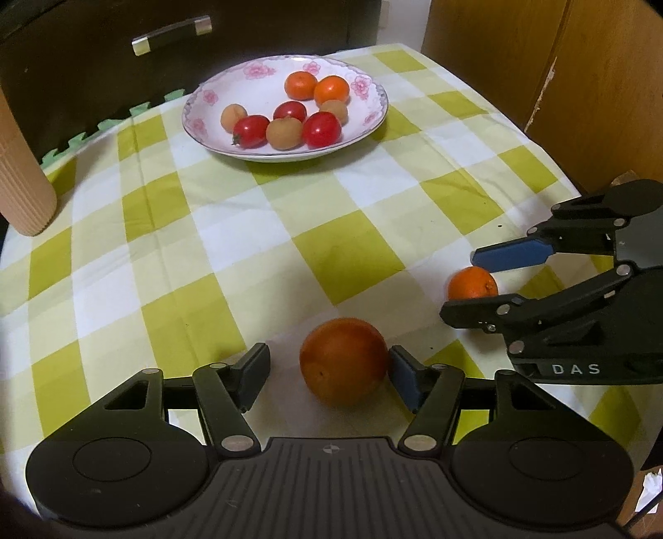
Q1. Please estimate how far point (528, 175) lies from the flowered plate located at (265, 78).
A1. ~30cm

Q2. Estimate, in the real 3D scene, the distance from point (332, 397) to the large reddish-orange fruit located at (343, 360).
A2. ~2cm

Q3. Determine the distance from point (396, 200) to point (566, 112).
A3. ~63cm

Q4. The large reddish-orange fruit located at (343, 360) is how far from the camera?
A4. ~13cm

Q5. How far is point (332, 397) from where the picture was taken?
A5. ~13cm

Q6. Can you measure point (226, 67) to point (122, 79)?
A6. ~13cm

